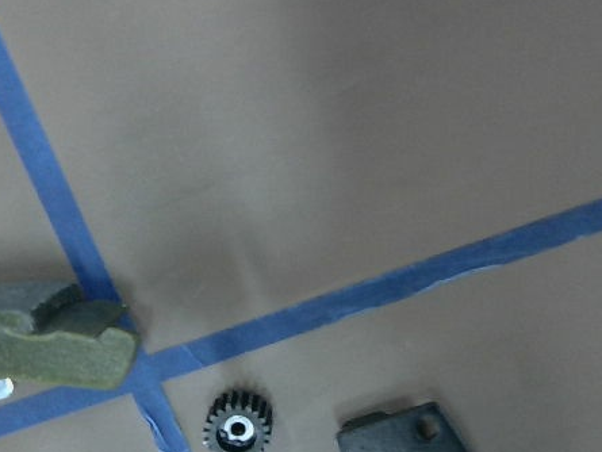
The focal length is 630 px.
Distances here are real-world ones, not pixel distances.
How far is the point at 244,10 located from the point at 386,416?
0.130 metres

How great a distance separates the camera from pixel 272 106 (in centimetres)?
18.8

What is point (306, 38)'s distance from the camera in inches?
7.25

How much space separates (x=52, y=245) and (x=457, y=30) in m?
0.137

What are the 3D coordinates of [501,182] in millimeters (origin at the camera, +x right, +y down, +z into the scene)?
(61, -13, 190)

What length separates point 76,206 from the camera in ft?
0.635

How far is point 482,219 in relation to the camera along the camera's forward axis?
0.630 ft

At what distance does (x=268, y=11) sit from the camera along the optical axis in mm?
183

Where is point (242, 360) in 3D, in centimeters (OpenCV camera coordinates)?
(-1.9, 4.4, 20.1)

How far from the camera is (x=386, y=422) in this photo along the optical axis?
0.196 metres

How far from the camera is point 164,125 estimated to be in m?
0.189

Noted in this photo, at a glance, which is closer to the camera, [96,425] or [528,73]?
[528,73]

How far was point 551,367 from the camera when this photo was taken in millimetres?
200

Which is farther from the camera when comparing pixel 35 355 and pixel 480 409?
pixel 480 409

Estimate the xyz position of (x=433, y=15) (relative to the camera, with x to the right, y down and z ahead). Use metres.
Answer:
(0.038, -0.060, 0.183)

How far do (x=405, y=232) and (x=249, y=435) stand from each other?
8.1 centimetres

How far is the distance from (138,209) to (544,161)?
12.4cm

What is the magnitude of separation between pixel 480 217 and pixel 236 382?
0.094 m

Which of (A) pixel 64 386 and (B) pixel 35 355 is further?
(A) pixel 64 386

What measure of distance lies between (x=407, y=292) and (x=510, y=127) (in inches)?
2.30

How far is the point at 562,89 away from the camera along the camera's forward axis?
185 millimetres
